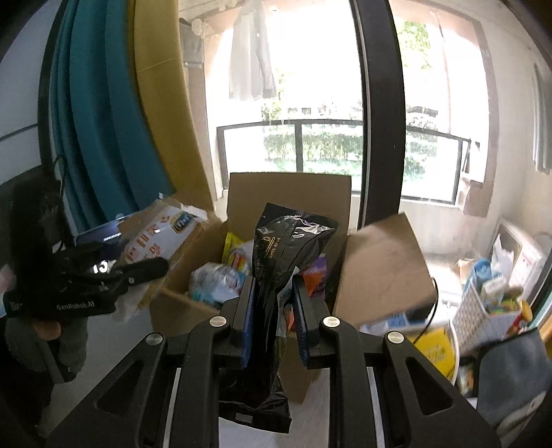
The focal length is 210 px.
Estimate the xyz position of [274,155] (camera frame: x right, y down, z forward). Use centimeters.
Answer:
(1.0, -57.8, 170.2)

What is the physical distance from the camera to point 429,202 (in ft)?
4.819

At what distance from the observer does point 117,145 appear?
0.344m

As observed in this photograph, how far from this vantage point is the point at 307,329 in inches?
2.75

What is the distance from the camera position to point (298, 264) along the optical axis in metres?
0.102

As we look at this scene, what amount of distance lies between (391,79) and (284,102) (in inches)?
56.00

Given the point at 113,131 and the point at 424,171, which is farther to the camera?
the point at 424,171

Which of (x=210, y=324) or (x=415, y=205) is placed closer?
(x=210, y=324)

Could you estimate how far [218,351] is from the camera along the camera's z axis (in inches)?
2.39

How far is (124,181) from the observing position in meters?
0.395

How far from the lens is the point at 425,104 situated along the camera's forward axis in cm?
127.4

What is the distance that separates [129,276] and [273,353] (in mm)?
110

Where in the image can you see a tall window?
(324, 148)

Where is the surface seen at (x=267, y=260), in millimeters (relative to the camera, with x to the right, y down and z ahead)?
(-3, 17, 106)

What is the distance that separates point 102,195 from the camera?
15.86 inches

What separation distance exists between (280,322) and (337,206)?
0.322 m

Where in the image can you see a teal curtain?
(93, 114)

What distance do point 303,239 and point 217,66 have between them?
1.897 m
